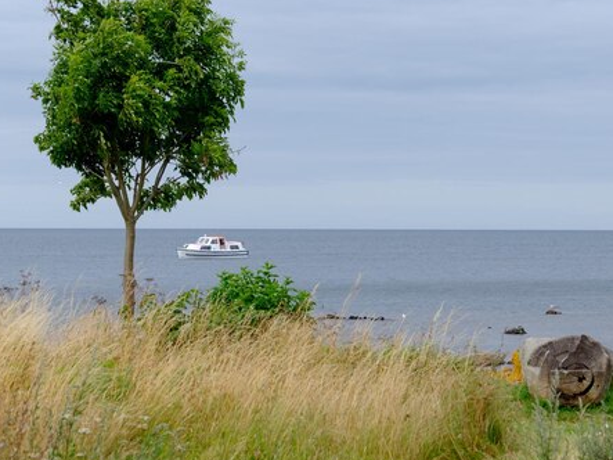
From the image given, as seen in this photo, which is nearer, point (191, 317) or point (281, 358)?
point (281, 358)

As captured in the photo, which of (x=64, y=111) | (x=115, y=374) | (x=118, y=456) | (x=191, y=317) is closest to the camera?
(x=118, y=456)

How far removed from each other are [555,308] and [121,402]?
60.3 metres

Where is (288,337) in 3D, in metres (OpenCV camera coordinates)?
(-0.23, 1.37, 12.42)

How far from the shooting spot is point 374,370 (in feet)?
36.2

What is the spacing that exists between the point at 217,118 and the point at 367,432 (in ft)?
44.7

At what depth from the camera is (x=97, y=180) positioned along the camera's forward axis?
23.0 meters

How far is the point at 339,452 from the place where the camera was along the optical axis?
8974 millimetres

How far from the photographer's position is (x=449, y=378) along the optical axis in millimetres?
10809

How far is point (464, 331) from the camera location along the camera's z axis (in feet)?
40.2

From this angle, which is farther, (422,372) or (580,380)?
(580,380)

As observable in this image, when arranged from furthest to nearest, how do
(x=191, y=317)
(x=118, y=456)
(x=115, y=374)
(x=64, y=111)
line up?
(x=64, y=111), (x=191, y=317), (x=115, y=374), (x=118, y=456)

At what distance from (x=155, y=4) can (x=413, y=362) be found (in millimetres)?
12714

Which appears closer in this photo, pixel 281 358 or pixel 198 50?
pixel 281 358

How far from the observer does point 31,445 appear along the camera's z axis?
7352mm

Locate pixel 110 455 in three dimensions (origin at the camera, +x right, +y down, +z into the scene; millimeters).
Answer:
(-1617, 1851, 8010)

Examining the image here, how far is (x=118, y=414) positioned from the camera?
339 inches

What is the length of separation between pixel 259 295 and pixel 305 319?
1.48 m

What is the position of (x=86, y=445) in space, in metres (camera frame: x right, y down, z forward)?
(-1.76, 1.72, 7.79)

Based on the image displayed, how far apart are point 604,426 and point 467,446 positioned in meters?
2.27

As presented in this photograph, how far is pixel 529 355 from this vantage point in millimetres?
14398

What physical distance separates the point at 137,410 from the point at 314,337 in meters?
3.97

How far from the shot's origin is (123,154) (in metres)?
22.0
